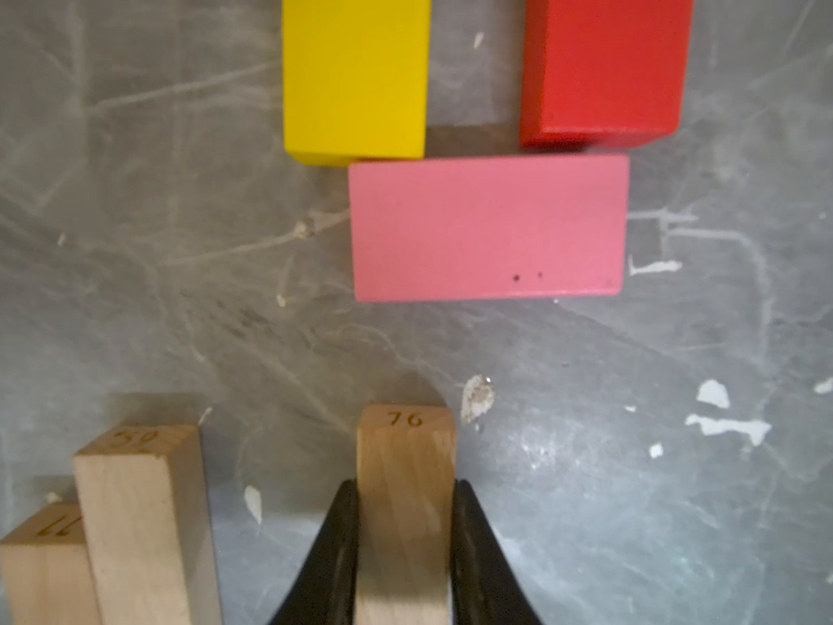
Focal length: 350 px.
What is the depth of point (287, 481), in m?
0.10
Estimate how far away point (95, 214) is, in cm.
9.1
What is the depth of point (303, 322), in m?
0.10
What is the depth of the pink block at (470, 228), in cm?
7.6
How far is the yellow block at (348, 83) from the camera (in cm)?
7.3
